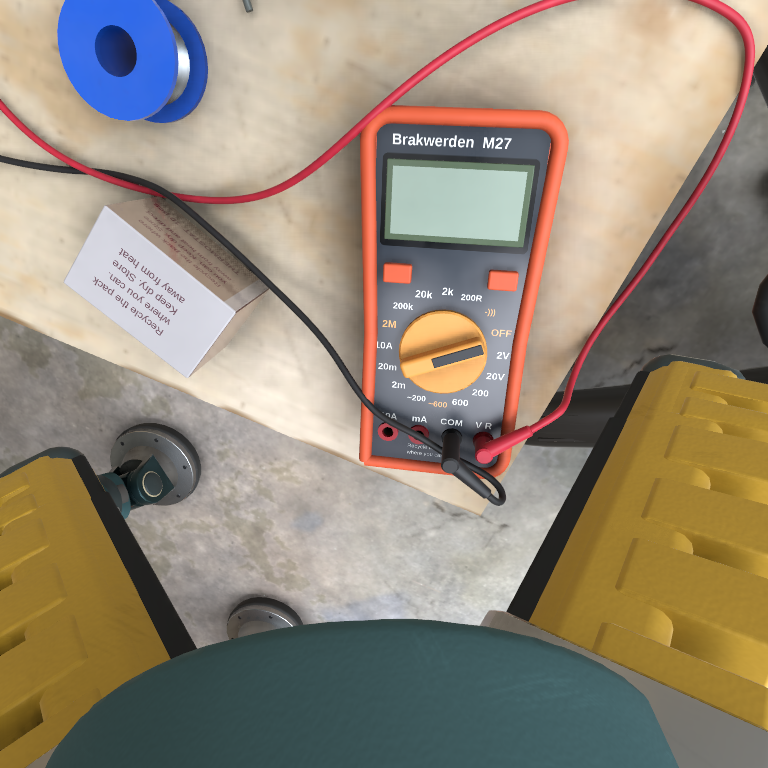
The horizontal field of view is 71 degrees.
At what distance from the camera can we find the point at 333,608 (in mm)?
644

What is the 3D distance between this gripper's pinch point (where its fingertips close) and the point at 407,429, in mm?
134

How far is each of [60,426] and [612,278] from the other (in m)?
0.59

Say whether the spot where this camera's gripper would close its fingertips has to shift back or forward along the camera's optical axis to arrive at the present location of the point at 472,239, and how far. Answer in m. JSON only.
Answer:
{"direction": "forward", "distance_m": 0.100}

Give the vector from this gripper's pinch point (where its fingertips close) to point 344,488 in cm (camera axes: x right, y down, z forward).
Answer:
(-3.8, 9.5, 45.2)

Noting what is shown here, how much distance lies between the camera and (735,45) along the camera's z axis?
209 millimetres

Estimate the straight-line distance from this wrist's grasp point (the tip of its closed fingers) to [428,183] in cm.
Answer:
13.6

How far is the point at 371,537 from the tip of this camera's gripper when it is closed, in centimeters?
49.8

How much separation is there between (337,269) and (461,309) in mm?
73

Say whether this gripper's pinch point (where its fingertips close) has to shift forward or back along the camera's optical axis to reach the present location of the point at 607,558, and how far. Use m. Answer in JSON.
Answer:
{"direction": "back", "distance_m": 0.051}

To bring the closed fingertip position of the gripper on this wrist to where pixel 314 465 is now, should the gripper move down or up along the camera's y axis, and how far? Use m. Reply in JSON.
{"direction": "down", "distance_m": 0.070}

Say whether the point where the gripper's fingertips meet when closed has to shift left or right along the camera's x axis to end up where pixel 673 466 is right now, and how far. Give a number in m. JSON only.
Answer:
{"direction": "right", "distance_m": 0.046}

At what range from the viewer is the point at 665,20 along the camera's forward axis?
209 millimetres

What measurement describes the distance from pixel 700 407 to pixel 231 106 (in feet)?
0.78

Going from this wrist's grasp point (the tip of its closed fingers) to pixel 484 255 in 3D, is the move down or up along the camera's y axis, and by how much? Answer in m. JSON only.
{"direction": "up", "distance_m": 0.070}

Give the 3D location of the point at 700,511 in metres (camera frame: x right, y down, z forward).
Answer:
(0.041, 0.017, 0.069)

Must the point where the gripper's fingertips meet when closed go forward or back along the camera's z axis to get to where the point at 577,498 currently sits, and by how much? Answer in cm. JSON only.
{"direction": "back", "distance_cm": 3.9}

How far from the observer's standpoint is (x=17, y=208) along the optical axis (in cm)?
28.0

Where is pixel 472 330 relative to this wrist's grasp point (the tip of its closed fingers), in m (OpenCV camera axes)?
(0.042, -0.040, 0.112)

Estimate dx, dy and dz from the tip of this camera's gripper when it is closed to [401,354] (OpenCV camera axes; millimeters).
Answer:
(12, -30, 121)
